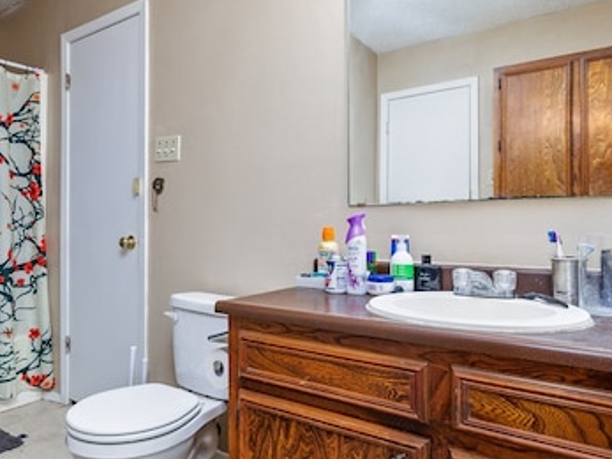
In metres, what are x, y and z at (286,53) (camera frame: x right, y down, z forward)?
(-0.08, -0.62, 1.78)

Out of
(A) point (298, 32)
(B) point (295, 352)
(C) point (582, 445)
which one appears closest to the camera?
(C) point (582, 445)

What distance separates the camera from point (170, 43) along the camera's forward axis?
6.86 feet

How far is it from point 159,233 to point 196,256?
24 cm

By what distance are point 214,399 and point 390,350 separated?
874mm

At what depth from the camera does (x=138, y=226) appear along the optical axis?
220 centimetres

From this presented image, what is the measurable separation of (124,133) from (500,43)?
1582 mm

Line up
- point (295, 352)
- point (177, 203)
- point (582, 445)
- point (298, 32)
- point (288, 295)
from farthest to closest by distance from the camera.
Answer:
point (177, 203)
point (298, 32)
point (288, 295)
point (295, 352)
point (582, 445)

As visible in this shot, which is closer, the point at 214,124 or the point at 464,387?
the point at 464,387

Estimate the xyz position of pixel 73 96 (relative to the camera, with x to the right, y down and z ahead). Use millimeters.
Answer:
(-1213, -691, 2468)

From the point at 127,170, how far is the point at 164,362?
887 millimetres

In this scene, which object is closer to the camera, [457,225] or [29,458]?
[457,225]

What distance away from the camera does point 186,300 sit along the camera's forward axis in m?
1.80

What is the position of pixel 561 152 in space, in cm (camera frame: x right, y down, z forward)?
(65, -20, 139)

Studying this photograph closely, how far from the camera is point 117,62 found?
2.28m

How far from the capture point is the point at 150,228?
2.16 meters

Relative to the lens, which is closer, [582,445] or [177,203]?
[582,445]

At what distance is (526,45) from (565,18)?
101 millimetres

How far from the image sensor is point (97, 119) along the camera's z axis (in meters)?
2.36

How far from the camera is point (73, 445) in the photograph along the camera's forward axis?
1.34m

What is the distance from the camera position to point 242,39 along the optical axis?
1.89m

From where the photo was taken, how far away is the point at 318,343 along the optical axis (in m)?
1.15

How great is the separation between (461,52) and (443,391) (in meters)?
0.99
